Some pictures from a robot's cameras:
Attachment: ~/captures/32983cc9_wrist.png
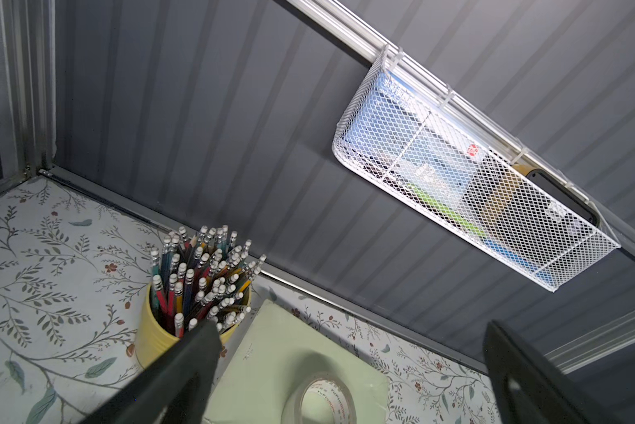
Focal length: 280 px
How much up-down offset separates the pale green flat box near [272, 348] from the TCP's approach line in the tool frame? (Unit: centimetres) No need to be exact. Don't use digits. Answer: thirty-four centimetres down
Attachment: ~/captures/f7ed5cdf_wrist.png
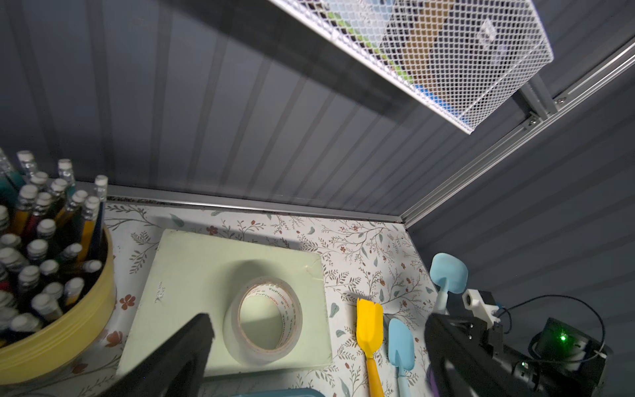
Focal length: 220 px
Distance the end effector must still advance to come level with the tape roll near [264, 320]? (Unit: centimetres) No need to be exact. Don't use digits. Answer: sixteen centimetres
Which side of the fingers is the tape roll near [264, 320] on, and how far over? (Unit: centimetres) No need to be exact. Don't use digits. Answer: eight centimetres left
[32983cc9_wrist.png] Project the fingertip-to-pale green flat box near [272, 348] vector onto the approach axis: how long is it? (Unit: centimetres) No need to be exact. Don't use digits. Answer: twenty-two centimetres
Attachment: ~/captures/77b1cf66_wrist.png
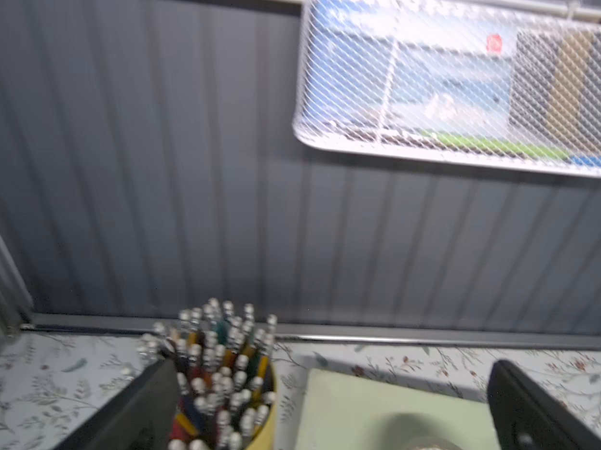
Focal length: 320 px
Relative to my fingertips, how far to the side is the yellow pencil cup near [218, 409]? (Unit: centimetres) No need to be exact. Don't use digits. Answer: nine centimetres left
